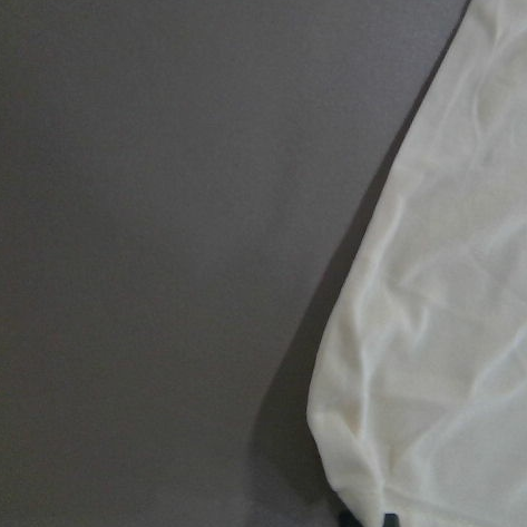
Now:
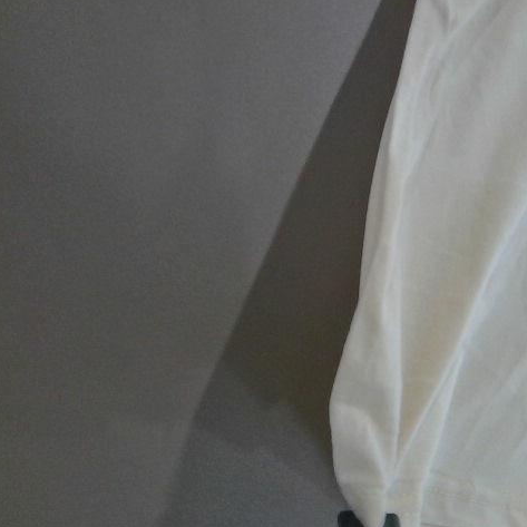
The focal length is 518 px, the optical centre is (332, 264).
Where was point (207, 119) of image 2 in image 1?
[265, 158]
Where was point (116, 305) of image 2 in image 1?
[166, 366]
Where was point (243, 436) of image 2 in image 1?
[302, 507]
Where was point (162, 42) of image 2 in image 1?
[217, 75]
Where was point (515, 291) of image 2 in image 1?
out of view
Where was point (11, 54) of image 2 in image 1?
[55, 92]
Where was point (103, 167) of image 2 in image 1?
[153, 214]
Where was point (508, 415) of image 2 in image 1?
out of view
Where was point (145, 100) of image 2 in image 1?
[199, 139]
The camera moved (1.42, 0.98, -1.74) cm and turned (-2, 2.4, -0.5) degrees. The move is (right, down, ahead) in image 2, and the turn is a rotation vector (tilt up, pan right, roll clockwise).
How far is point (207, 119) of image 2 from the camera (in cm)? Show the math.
In image 1: (265, 158)
Lens distortion: small
Without the rotation = (265, 158) rotated by (2, -2.4, 0.5) degrees = (243, 138)
Parallax in x = 243 - 207 = 36 px
Pixels from centre = 243 - 332 = -89 px
Depth = (focal length * move right - pixels from centre * move ahead) / parallax = (518 * 1.42 - (-89) * (-1.74)) / 36 = (735.56 - 154.86) / 36 = 580.7 / 36 = 16.1 cm
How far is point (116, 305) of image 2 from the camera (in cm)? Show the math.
In image 1: (166, 366)
Lens distortion: small
Without the rotation = (166, 366) rotated by (2, -2.4, 0.5) degrees = (142, 347)
Parallax in y = 347 - 305 = 42 px
Pixels from centre = 347 - 264 = 83 px
Depth = (focal length * move down - pixels from centre * move ahead) / parallax = (518 * 0.98 - 83 * (-1.74)) / 42 = (507.64 - (-144.42)) / 42 = 652.06 / 42 = 15.5 cm
